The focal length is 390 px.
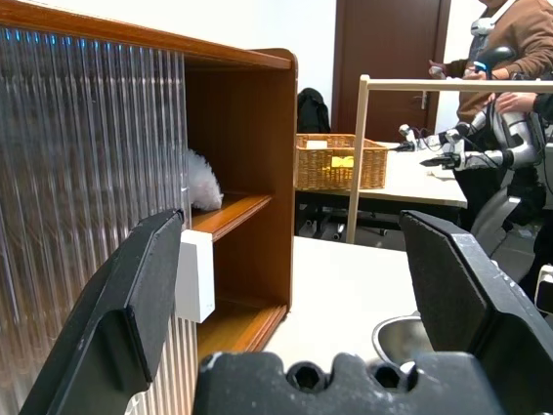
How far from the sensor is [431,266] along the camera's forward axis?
3.73 inches

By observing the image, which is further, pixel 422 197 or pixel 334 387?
pixel 422 197

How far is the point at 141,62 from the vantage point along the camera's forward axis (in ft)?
0.747

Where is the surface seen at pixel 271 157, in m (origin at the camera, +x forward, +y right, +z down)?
(0.523, -0.007, -0.067)

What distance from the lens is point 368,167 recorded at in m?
1.116

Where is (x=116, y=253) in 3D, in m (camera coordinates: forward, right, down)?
(0.082, -0.034, 0.010)

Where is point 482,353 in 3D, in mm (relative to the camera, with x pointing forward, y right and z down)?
(76, 40, 29)

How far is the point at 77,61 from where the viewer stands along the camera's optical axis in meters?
0.184

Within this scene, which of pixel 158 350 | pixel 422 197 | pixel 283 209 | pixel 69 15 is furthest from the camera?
pixel 422 197

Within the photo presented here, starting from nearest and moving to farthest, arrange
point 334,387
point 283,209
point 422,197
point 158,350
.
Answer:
point 334,387 < point 158,350 < point 283,209 < point 422,197

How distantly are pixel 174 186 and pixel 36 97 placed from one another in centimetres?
12.2

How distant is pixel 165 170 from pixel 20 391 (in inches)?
5.88

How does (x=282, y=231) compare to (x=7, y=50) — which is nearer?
(x=7, y=50)

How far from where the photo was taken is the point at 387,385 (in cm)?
6.5

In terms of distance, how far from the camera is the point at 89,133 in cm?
19.6

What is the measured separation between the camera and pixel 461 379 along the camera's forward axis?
0.060 metres

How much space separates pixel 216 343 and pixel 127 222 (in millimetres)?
302

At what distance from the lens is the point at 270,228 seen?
550mm

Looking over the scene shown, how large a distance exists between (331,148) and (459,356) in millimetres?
1070

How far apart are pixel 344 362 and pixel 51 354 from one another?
0.049 meters

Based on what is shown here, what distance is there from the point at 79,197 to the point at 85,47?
0.075 m

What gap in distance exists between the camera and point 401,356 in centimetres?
39.9

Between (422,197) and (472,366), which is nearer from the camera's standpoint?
(472,366)
